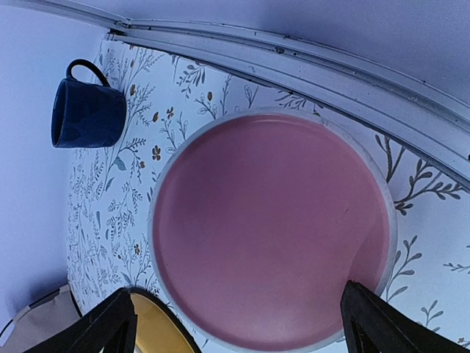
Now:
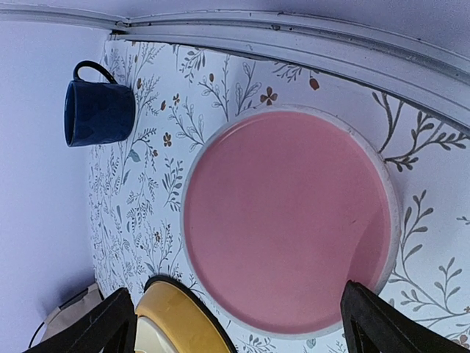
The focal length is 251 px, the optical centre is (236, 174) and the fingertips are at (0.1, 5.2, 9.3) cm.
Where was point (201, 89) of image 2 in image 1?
[197, 106]
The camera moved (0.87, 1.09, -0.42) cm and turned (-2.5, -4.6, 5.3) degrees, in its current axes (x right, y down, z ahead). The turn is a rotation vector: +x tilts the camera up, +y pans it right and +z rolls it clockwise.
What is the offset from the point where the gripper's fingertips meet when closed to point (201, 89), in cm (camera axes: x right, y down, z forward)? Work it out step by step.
Same point in image 1: (197, 106)
Lens distortion: small
With the camera's turn undone = (197, 106) rotated by (2.5, 4.6, -5.3) degrees = (210, 98)
Shift in x = 210 − 201 = 9 px, too small to triangulate
Estimated depth ≈ 21.8 cm
Right of the camera ≈ -3.2 cm
Down from the camera ≈ -7.8 cm
Offset = (right, down, depth) − fingertips = (-3.2, -7.8, 21.8) − (0.1, 5.2, 9.3) = (-3.3, -13.0, 12.5) cm
Would the fingertips close on that exact spot? no
